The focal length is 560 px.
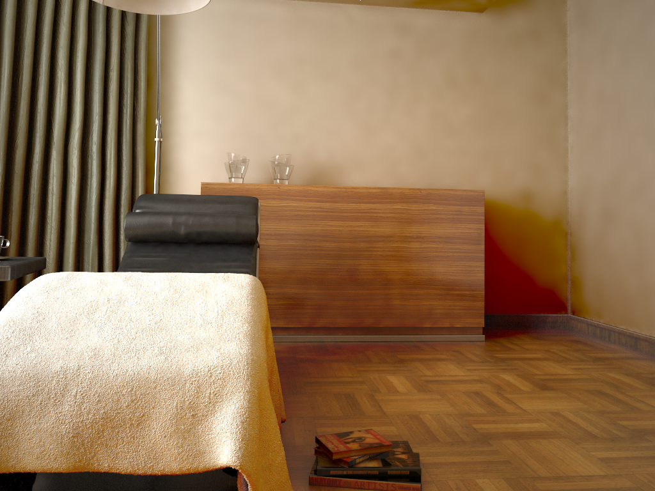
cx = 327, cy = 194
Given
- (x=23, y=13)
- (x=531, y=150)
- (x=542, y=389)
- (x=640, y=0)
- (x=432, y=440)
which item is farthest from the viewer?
(x=531, y=150)

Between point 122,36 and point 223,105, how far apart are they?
725 mm

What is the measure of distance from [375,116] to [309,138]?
0.48 metres

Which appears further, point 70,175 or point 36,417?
point 70,175

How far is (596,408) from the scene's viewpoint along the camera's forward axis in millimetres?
2089

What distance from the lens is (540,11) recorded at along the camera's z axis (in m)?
3.98

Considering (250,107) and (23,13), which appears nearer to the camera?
(23,13)

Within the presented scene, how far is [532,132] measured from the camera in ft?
12.9

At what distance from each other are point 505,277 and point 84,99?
2.87 meters

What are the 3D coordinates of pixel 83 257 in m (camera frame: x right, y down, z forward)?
(-1.35, 0.35, 3.12)

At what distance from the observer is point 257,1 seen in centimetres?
374

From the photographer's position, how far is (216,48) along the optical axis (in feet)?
12.1

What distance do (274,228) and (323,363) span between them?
85 centimetres

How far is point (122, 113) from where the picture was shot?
10.8 feet

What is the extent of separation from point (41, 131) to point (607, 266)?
3348 millimetres

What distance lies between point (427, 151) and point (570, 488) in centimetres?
261

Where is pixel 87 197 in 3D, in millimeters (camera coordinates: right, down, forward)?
(-1330, 18, 3136)

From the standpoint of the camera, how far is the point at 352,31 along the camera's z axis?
3.81 metres

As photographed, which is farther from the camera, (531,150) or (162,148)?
(531,150)

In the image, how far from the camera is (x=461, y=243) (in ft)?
11.0

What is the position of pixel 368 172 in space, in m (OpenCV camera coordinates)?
(0.27, -0.14, 3.76)

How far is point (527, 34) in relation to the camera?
13.0 feet

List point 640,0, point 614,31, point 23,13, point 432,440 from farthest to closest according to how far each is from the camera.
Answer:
point 614,31
point 640,0
point 23,13
point 432,440
